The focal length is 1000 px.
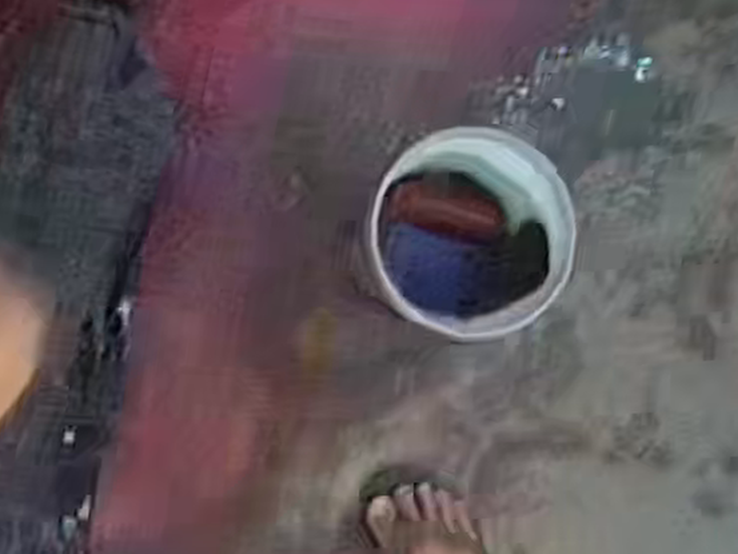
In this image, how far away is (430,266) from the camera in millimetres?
1040

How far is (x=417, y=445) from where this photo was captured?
1036mm

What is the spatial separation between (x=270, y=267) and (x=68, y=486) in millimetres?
317

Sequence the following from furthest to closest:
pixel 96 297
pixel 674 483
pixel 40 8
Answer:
1. pixel 674 483
2. pixel 96 297
3. pixel 40 8

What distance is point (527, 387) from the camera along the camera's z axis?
42.62 inches

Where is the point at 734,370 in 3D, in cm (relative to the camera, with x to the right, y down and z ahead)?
(41.5, 10.6, 113.8)

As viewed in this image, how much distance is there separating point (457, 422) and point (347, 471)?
0.425 ft

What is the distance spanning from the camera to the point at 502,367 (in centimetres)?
108.5

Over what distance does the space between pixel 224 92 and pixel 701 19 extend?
0.527 m

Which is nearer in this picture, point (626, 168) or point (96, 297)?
point (96, 297)

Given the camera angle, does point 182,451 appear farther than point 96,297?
Yes

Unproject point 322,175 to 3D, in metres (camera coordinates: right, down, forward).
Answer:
(-0.052, -0.112, 1.108)

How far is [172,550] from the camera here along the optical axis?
1086 millimetres

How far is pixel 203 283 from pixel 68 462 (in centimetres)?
26.1

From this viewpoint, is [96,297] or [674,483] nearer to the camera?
[96,297]

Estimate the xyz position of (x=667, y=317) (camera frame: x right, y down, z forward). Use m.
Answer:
(0.345, 0.046, 1.156)

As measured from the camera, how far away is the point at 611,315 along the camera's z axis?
1115 millimetres

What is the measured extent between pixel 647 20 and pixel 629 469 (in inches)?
19.10

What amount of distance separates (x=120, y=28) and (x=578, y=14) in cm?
55.8

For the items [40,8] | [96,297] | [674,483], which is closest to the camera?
[40,8]

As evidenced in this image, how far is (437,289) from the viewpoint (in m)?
1.035

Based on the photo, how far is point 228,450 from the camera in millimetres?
1095

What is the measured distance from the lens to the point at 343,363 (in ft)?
3.548
